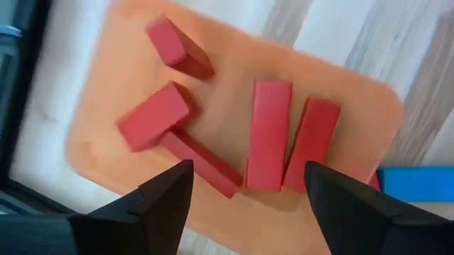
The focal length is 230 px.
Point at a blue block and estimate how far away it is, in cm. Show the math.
Position in the image: (416, 185)
Edge pixels: (416, 166), (416, 202)
Apparent size = 202 − 166 = 36 px
Real size ≈ 2.7 cm
Depth = focal length × real size / apparent size = 230 × 2.7 / 36 = 17.2 cm
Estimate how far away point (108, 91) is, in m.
0.221
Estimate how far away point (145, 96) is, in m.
0.215
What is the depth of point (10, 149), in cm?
24.5
